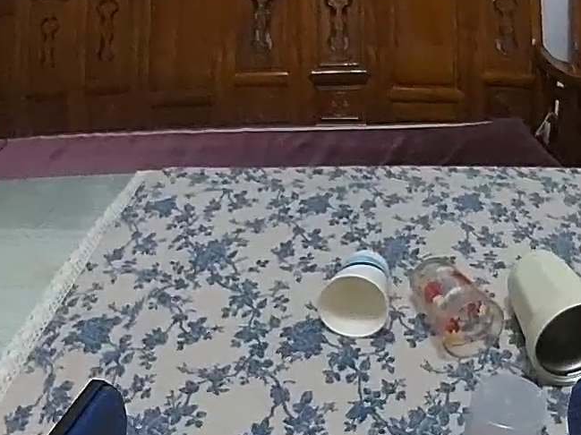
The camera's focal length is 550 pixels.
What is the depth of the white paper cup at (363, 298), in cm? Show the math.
True size ~ 6.8 cm
Edge pixels: (335, 275), (387, 319)
Size in pixels = sqrt((387 - 335)**2 + (319 - 275)**2) = 68 px
Distance from the camera = focal length * true size / size in pixels = 550 * 6.8 / 68 = 55.0 cm
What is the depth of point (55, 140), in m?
1.49
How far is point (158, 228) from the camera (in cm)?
75.5
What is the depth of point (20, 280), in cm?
63.8
